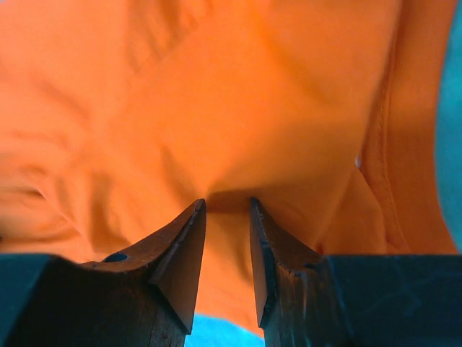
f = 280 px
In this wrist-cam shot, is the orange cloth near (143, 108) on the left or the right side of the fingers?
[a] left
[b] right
a
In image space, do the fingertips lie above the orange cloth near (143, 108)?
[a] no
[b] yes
a
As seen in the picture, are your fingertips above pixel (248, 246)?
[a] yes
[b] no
a
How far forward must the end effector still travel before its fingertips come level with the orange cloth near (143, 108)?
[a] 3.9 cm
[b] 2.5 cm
a
